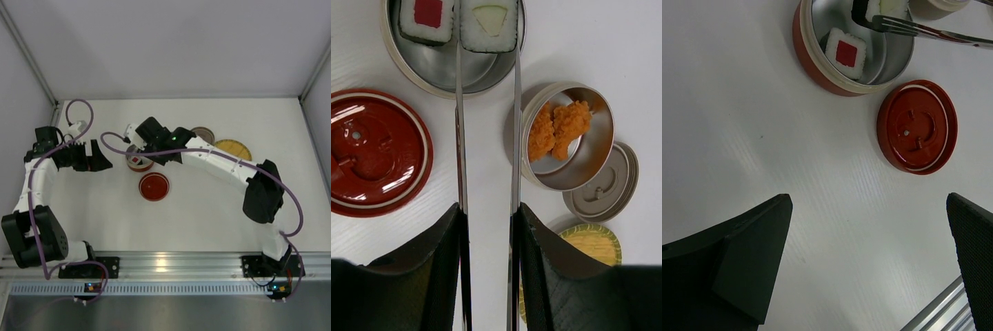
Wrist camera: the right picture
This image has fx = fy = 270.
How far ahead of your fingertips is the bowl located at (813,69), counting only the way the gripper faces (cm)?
14.9
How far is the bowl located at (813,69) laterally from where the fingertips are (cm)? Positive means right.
-5.1
